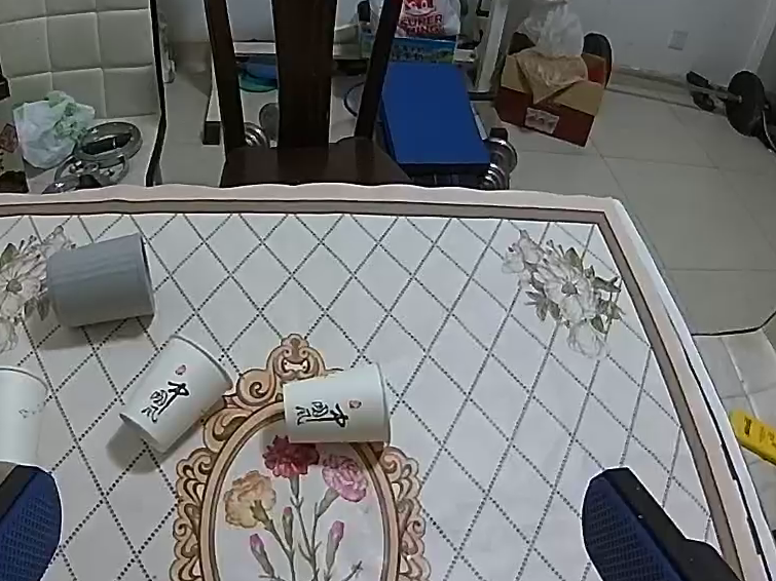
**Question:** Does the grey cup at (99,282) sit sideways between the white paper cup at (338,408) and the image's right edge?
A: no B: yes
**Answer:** A

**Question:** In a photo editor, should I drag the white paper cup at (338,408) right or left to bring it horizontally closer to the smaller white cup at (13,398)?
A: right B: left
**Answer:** B

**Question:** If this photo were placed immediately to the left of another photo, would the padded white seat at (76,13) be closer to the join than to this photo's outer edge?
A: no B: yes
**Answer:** A

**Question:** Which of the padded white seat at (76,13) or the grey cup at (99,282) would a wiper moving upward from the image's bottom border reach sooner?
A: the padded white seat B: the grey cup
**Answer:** B

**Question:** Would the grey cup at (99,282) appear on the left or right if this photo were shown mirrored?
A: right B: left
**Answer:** A

